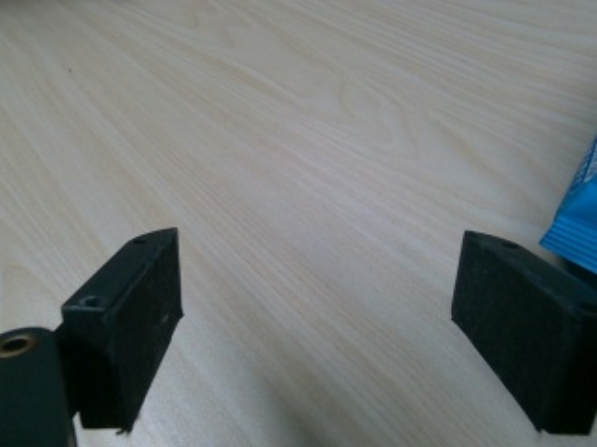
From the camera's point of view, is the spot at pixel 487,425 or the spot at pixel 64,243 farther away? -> The spot at pixel 64,243
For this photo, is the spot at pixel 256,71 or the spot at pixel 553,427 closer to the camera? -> The spot at pixel 553,427
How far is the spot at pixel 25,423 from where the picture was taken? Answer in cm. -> Approx. 4.5 centimetres
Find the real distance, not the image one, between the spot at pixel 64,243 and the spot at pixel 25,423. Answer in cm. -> Approx. 14.7 centimetres
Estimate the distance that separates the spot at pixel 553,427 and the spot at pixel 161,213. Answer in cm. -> Approx. 15.4 centimetres
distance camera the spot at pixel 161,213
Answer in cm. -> Approx. 17.7 centimetres
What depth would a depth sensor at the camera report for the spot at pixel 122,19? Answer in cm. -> Approx. 28.5 centimetres
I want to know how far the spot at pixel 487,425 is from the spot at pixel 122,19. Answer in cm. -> Approx. 32.1 centimetres
